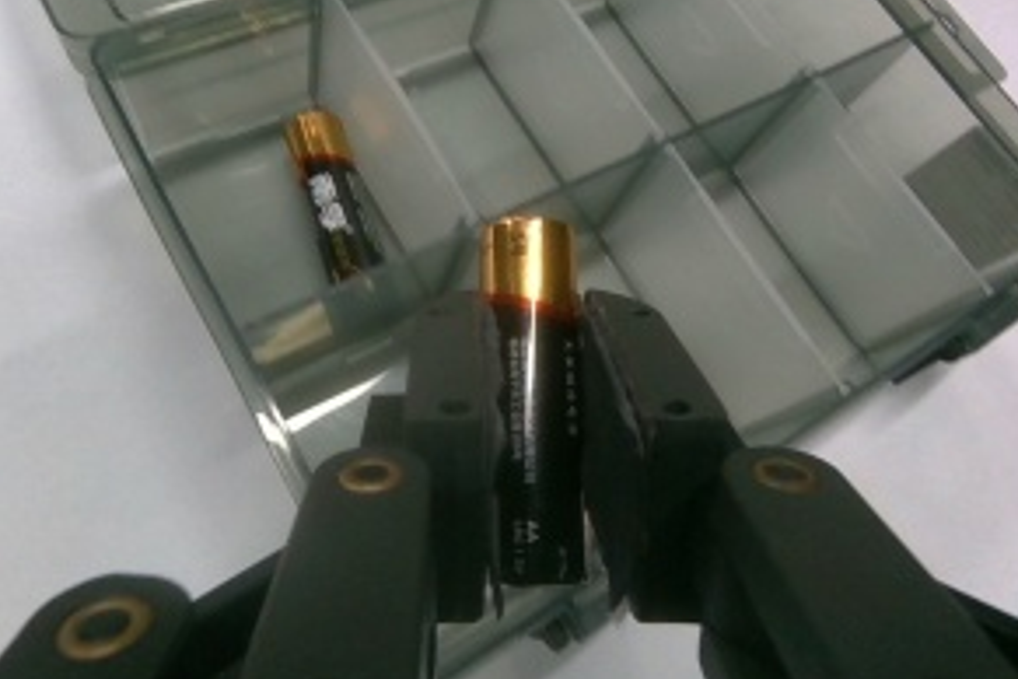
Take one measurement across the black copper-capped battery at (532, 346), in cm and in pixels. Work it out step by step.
True size ≈ 4.5 cm
Edges: (524, 217), (549, 584)
Size in the image = √((549 − 524)² + (584 − 217)²) = 368 px
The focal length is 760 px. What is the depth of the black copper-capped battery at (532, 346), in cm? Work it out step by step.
Depth = focal length × true size ÷ size in the image = 760 × 4.5 ÷ 368 = 9.3 cm
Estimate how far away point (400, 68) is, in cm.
20.1
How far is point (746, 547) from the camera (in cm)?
6.4
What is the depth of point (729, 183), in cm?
21.2
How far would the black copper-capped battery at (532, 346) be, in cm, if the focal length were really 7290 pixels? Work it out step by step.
Depth = focal length × true size ÷ size in the image = 7290 × 4.5 ÷ 368 = 89.1 cm
